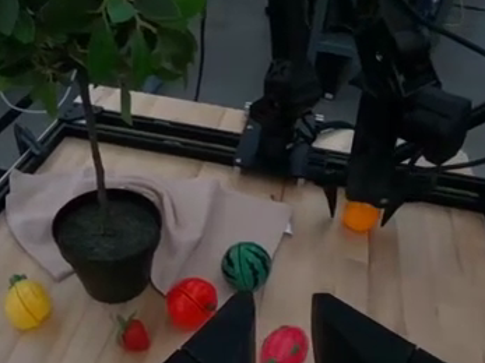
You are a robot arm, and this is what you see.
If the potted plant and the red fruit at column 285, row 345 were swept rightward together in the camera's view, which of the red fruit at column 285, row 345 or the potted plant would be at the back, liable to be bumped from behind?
the potted plant
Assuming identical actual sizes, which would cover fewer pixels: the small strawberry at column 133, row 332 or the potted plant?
the small strawberry
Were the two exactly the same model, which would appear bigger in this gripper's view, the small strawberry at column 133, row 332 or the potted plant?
the potted plant
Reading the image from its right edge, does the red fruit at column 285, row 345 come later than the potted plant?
no
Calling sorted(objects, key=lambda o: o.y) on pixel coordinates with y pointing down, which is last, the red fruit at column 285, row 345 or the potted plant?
the red fruit
